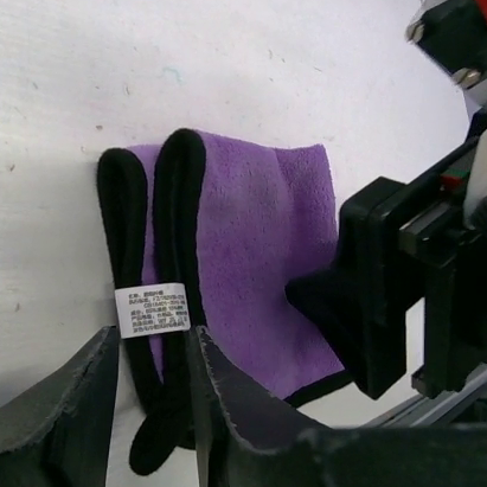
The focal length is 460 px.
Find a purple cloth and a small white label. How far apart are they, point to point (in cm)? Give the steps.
Purple cloth: pixel (266, 222), depth ~ 24.9 cm
Small white label: pixel (153, 309), depth ~ 19.5 cm
Offset across the image ~ 7.1 cm
Depth offset = 24.9 - 19.5 = 5.4 cm
Straight-line distance = sqrt(offset across the image**2 + depth offset**2) = sqrt(7.1**2 + 5.4**2) = 8.9 cm
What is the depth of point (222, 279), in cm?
22.5
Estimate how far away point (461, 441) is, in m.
0.034
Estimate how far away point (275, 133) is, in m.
0.301
